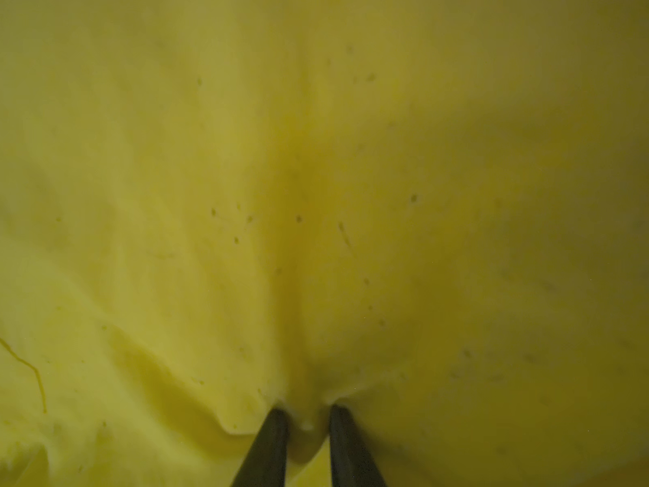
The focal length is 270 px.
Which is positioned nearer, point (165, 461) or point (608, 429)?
point (608, 429)

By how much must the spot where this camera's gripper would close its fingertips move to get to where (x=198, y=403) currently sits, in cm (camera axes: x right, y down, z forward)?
(-4.8, 0.3, 0.7)

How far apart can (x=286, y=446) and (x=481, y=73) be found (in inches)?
4.39

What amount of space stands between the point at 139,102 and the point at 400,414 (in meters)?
0.116

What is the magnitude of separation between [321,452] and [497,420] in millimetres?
55

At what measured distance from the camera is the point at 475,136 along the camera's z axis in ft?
0.227

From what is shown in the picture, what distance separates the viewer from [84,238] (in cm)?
8.6

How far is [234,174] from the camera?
0.236 ft

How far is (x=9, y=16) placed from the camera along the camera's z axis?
2.87 inches

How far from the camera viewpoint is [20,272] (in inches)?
3.72

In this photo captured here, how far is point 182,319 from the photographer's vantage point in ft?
0.292

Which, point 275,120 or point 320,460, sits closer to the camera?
point 275,120

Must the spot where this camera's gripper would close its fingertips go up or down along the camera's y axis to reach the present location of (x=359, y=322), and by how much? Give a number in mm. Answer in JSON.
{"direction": "up", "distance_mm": 32}

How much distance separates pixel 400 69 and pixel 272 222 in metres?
0.047

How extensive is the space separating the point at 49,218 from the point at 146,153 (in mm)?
45

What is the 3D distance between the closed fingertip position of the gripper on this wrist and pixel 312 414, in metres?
0.006

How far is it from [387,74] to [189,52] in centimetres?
4.9

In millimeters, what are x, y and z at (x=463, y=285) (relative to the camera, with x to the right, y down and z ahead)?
(38, 11, 76)

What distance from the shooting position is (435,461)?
86 millimetres

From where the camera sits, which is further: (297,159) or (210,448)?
(210,448)

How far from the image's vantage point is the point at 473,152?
7.0 centimetres

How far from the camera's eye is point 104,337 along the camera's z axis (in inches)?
3.84

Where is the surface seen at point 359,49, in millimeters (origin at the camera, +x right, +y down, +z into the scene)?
(8, -42, 65)

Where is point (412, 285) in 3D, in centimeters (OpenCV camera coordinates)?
(2.5, 1.1, 7.8)

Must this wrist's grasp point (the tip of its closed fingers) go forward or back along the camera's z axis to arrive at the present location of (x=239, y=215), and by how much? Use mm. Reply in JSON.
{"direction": "back", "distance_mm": 19}
